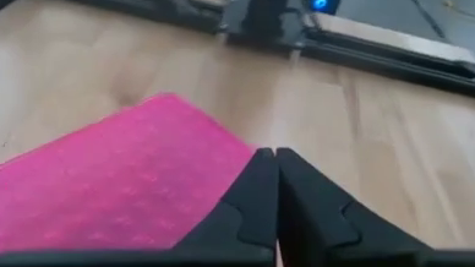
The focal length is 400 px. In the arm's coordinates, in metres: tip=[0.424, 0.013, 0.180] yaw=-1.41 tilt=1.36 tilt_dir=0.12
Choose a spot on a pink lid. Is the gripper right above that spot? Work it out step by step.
Pink lid: pixel (81, 194)
Going straight down, the gripper lands: below the picture
Offset right in the picture ≈ -0.083 m
Offset up in the picture ≈ 0.092 m
Picture right, in the arm's axes = (cos(yaw), sin(yaw)) = (cos(-1.41), sin(-1.41)) = (0.160, -0.987)
Picture up, in the arm's axes = (-sin(yaw), cos(yaw)) = (0.987, 0.160)
Move = offset right × picture right + offset up × picture up = -0.083 × (0.160, -0.987) + 0.092 × (0.987, 0.160) = (0.078, 0.097) m
New position = tip + move = (0.424, 0.013) + (0.078, 0.097) = (0.502, 0.110) m
Length of the move = √(0.078² + 0.097²) = 0.124 m
Lined up (within 0.02 m)? 0.124 ≥ 0.02, so no
